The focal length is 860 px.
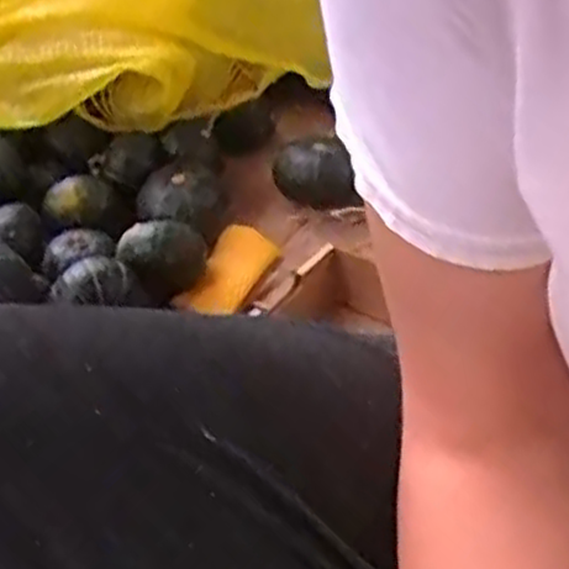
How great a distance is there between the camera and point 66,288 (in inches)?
30.61

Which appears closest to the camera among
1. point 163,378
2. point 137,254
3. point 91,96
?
point 163,378

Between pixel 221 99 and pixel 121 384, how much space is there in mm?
689

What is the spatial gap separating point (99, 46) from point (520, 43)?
80.0cm

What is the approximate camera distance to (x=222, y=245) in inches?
35.61

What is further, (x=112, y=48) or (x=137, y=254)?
(x=112, y=48)

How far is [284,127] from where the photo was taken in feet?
3.257

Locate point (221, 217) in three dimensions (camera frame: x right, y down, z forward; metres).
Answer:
(-0.067, -0.071, 0.912)

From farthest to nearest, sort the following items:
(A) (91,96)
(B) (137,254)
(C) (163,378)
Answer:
1. (A) (91,96)
2. (B) (137,254)
3. (C) (163,378)

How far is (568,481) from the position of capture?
1.026 ft

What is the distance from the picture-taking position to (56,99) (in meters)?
0.937

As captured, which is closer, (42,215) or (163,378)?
(163,378)

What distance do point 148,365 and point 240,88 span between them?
2.274 ft

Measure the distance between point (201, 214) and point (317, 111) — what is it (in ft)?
0.707

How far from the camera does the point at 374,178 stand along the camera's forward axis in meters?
0.273

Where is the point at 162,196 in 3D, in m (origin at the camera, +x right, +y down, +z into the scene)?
(-0.128, -0.092, 0.892)

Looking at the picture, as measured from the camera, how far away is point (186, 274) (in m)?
0.866

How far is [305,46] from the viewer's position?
1.005 metres

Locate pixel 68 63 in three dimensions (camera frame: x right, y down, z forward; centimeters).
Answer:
(-23.5, -24.0, 92.7)

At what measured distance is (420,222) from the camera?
0.262 meters

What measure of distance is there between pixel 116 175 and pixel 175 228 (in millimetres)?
122

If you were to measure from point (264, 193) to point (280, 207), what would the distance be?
0.95 inches

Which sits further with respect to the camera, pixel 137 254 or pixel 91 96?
pixel 91 96
